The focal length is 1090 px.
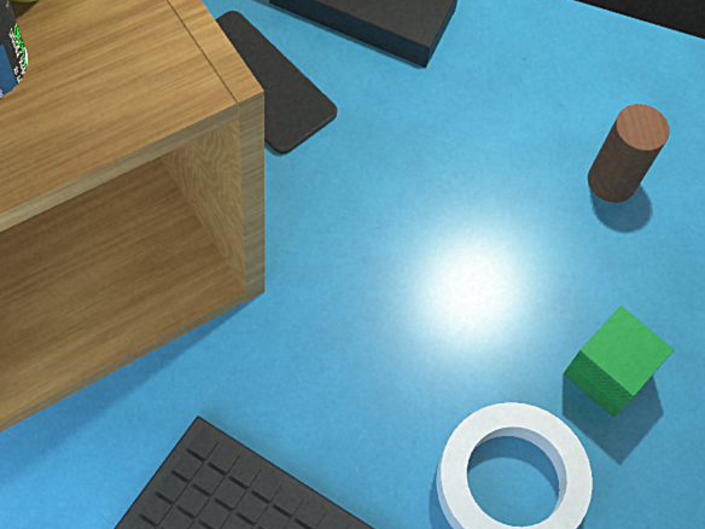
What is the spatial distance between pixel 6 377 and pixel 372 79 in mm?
402

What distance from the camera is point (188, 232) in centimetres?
87.6

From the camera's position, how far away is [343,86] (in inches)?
38.09

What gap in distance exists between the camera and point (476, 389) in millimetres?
854

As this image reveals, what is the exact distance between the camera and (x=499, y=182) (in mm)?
937

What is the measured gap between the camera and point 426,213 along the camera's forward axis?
3.014 ft

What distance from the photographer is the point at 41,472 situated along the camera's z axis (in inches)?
31.59

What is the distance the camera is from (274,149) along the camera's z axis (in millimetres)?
930

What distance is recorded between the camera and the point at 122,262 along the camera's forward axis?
2.825 feet

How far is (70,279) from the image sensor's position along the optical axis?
33.53 inches

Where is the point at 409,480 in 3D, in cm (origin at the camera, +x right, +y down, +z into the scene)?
(4.3, 16.3, 81.9)

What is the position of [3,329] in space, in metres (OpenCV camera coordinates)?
(-0.263, 0.049, 0.831)

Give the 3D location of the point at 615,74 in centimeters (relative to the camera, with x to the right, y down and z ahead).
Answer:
(24.0, -17.4, 99.5)
